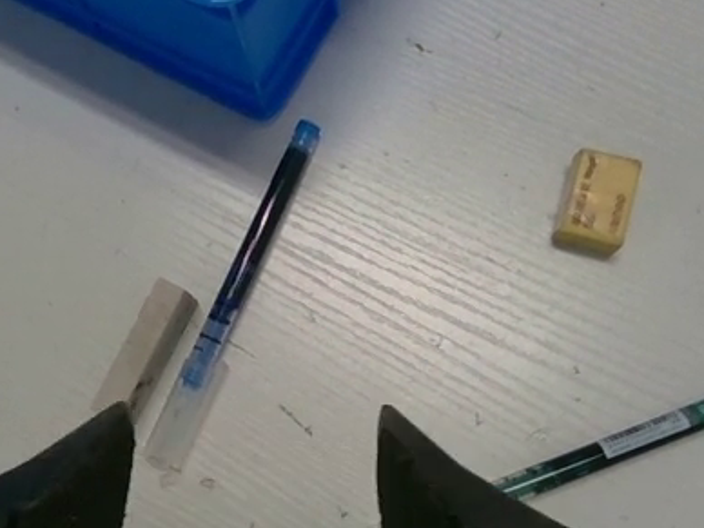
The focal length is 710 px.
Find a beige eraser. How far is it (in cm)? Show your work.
Location: (603, 180)
Edge pixels: (586, 250), (608, 154)
Span in pixels = √((608 - 586)² + (250 - 154)²) = 98 px
Actual span ≈ 3.5 cm
Distance = focal length · actual span / span in pixels = 710 · 3.5 / 98 = 25.4 cm
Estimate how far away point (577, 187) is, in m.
0.252
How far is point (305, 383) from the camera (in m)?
0.263
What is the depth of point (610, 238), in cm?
24.8
